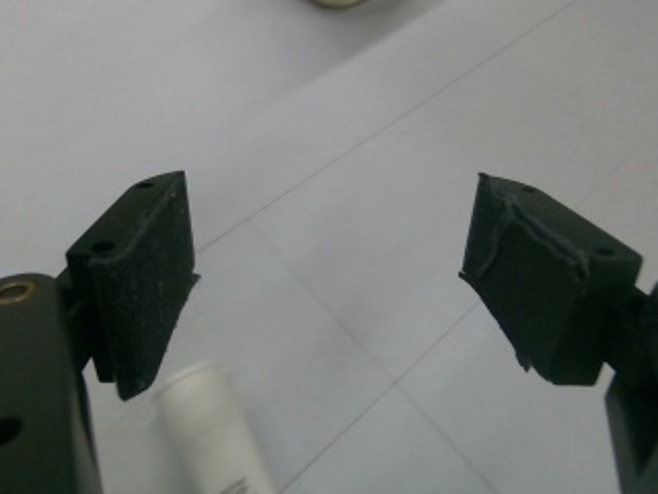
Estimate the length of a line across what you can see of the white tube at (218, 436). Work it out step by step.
Actual size ≈ 2.1 cm
Edge pixels: (181, 455), (245, 423)
Apparent size = √((245 - 181)² + (455 - 423)²) = 72 px
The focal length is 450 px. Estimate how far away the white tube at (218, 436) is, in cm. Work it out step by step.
Depth = focal length × actual size / apparent size = 450 × 2.1 / 72 = 13.1 cm
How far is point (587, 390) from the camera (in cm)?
16.6
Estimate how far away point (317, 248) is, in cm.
19.1
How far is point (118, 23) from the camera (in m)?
0.260
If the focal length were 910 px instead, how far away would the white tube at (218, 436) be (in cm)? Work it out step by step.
Depth = focal length × actual size / apparent size = 910 × 2.1 / 72 = 26.5 cm
